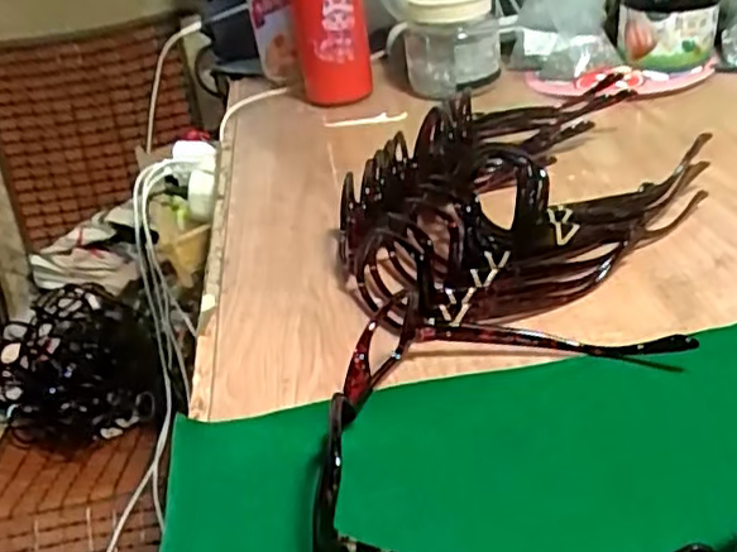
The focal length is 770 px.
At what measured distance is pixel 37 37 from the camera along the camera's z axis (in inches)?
45.86

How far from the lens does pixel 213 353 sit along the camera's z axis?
41.9cm

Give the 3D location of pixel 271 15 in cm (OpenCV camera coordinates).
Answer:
(-9.2, -24.9, 76.5)

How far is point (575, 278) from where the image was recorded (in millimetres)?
426

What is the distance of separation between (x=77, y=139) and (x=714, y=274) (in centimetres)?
101.3

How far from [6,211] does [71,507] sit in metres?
0.538

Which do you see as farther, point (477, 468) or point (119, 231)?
point (119, 231)

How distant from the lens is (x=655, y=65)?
699mm

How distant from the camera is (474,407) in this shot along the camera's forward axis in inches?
13.79

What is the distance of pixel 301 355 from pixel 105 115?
0.903m

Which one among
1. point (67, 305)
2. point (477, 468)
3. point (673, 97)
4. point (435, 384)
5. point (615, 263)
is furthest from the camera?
point (67, 305)

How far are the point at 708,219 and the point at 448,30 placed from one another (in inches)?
12.44

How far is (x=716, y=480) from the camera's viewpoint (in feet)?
1.061

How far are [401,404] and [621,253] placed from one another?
167 mm

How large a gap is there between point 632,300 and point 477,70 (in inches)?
14.26

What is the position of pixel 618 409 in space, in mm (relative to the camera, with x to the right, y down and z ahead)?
(114, 61, 345)

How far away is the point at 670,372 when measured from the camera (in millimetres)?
352

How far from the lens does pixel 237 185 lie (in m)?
0.618

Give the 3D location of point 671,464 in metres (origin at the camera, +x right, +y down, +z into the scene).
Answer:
(0.134, 0.083, 0.330)

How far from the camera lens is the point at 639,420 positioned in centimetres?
34.1

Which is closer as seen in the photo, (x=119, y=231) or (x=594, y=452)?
(x=594, y=452)

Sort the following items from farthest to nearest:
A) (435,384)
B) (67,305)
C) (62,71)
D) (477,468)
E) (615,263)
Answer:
1. (62,71)
2. (67,305)
3. (615,263)
4. (435,384)
5. (477,468)

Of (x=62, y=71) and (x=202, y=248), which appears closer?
(x=202, y=248)
